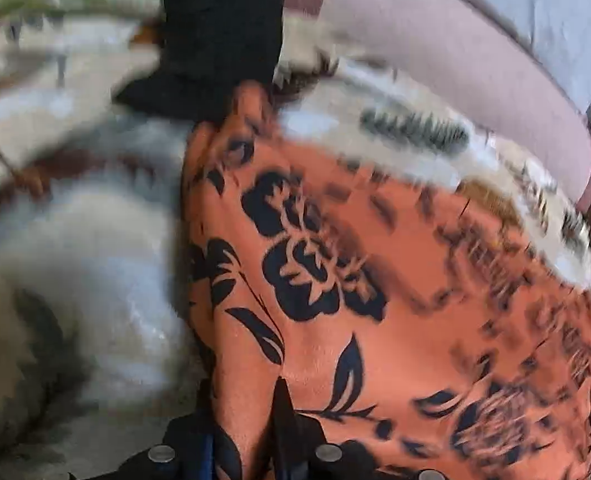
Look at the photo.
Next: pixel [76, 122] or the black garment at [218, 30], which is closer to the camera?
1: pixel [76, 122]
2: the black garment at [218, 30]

1: pixel [76, 122]

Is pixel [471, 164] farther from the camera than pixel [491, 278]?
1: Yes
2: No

1: Yes

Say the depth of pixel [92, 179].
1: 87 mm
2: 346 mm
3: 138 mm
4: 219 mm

3: 138 mm

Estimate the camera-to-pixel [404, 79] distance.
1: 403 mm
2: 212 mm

1: 403 mm

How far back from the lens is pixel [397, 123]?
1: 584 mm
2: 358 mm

2: 358 mm

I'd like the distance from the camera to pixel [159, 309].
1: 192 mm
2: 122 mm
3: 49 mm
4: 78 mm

2: 122 mm

